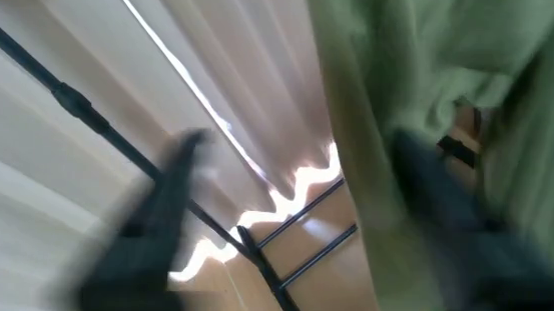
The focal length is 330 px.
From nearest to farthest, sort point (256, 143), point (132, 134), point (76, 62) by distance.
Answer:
point (76, 62), point (132, 134), point (256, 143)

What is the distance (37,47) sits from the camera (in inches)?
23.56

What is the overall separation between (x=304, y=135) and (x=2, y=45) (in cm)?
84.0

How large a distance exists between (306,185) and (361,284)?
0.41 meters

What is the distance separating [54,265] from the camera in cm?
90.3

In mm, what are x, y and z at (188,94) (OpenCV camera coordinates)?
(-214, -149, 796)

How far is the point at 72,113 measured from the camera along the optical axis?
1.690ft

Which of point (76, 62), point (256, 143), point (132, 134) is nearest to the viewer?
point (76, 62)

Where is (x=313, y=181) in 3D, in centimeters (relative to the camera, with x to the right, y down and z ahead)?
(13.7, 9.8, 127.1)

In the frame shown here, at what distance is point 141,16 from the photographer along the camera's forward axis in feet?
2.09

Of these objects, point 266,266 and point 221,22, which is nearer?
point 221,22

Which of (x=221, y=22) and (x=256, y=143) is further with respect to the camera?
(x=256, y=143)

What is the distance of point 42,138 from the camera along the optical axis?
27.59 inches

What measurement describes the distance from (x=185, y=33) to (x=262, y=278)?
82.1cm

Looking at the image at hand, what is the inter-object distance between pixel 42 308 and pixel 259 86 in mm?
925

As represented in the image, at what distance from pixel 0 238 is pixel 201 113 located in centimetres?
56.2

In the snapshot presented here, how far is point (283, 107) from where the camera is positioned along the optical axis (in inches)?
40.08

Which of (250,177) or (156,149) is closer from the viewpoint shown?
(156,149)

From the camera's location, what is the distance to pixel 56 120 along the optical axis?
0.70 meters

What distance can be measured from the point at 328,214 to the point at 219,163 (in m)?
0.44

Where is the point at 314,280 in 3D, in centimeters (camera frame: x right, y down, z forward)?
(11.9, 40.3, 107.2)

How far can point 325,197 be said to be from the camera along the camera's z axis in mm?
1217

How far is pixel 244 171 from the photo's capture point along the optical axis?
3.436 ft
